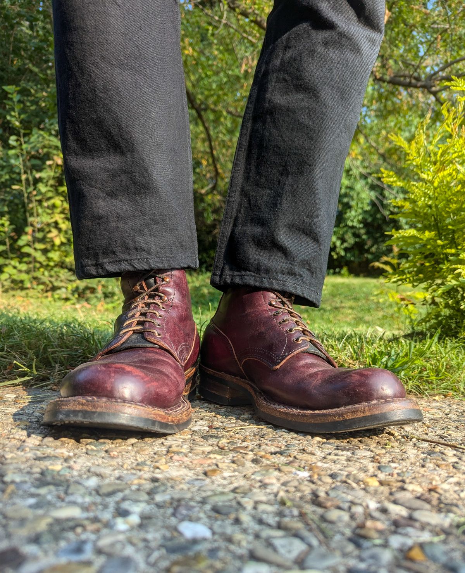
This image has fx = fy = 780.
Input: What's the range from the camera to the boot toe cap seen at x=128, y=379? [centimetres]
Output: 63.8 cm
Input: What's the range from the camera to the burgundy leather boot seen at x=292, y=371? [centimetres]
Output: 71.3 cm
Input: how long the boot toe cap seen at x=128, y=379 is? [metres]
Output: 0.100 m
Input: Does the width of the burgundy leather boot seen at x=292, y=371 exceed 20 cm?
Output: no
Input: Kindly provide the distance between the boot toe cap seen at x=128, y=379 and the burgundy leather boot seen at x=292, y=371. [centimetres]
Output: 15.8 cm
